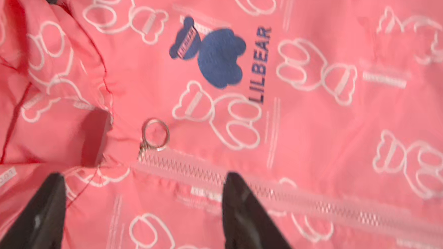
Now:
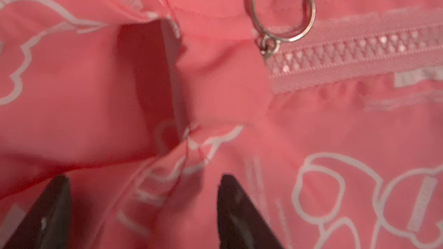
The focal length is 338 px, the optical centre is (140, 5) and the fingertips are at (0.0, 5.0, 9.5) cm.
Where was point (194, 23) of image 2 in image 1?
[119, 122]
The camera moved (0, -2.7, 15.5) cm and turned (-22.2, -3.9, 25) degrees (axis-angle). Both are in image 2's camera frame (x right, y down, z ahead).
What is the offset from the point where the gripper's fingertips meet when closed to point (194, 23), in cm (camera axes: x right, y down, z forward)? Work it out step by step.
Match in image 1: (119, 122)
Lens distortion: small, but non-square pixels can throw off triangulation
Depth by eye ≈ 10.4 cm
Right of the camera = (x − centre x) × depth ÷ focal length = (194 − 140) × 10.4 ÷ 338 = 1.7 cm
Down from the camera = (y − centre y) × depth ÷ focal length = (23 − 5) × 10.4 ÷ 338 = 0.6 cm
Offset = (right, down, depth) − fingertips = (1.7, 0.6, 10.4) − (0.0, 5.0, 9.5) = (1.7, -4.4, 0.9) cm
Would closing now pinch that exact spot? no
